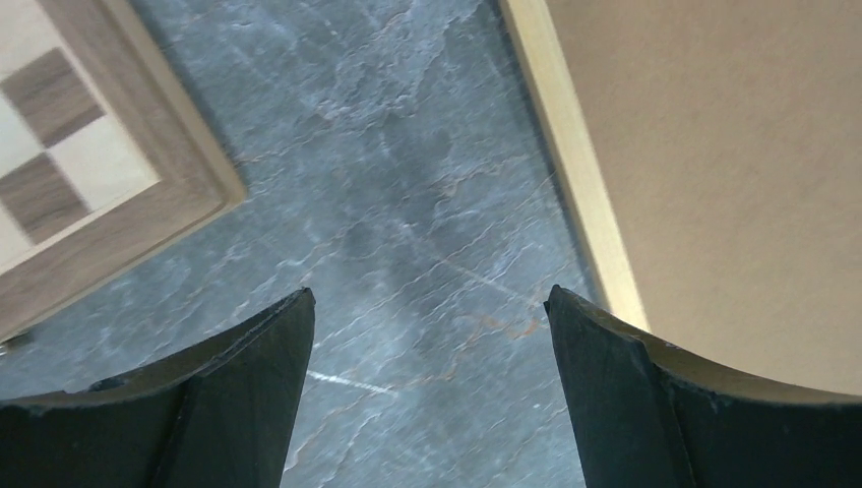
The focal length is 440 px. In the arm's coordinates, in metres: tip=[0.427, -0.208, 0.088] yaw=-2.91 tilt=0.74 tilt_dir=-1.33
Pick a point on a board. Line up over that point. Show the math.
Board: pixel (698, 96)
Where the gripper would land: (435, 261)
Error right in the picture ≈ 0.119 m
Error up in the picture ≈ 0.078 m
Picture right, in the arm's axes = (cos(yaw), sin(yaw)) = (cos(-2.91), sin(-2.91)) = (-0.973, -0.230)
Picture up, in the arm's axes = (-sin(yaw), cos(yaw)) = (0.230, -0.973)
Move = error right · picture right + error up · picture up = 0.119 · (-0.973, -0.230) + 0.078 · (0.230, -0.973) = (-0.098, -0.103) m
Target = tip + move = (0.427, -0.208) + (-0.098, -0.103) = (0.329, -0.311) m
Distance to move = √((-0.098)² + (-0.103)²) = 0.142 m
Lined up before moving (within 0.02 m)? 0.142 ≥ 0.02, so no
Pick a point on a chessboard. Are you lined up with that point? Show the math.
Chessboard: pixel (118, 177)
Where the gripper would land: (435, 261)
Error right in the picture ≈ -0.135 m
Error up in the picture ≈ 0.042 m
Picture right, in the arm's axes = (cos(yaw), sin(yaw)) = (cos(-2.91), sin(-2.91)) = (-0.973, -0.230)
Picture up, in the arm's axes = (-sin(yaw), cos(yaw)) = (0.230, -0.973)
Move = error right · picture right + error up · picture up = -0.135 · (-0.973, -0.230) + 0.042 · (0.230, -0.973) = (0.141, -0.010) m
Target = tip + move = (0.427, -0.208) + (0.141, -0.010) = (0.568, -0.218) m
Distance to move = √(0.141² + (-0.010)²) = 0.141 m
Lined up (within 0.02 m)? 0.141 ≥ 0.02, so no
